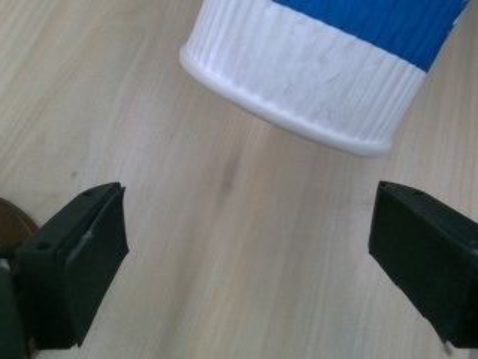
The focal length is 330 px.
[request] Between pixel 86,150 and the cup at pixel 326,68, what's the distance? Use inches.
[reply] 5.9
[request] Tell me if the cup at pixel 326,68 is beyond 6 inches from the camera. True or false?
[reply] false
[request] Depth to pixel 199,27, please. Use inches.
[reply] 3.3
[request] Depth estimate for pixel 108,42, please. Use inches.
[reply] 7.8
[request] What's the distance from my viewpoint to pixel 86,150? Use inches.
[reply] 7.0
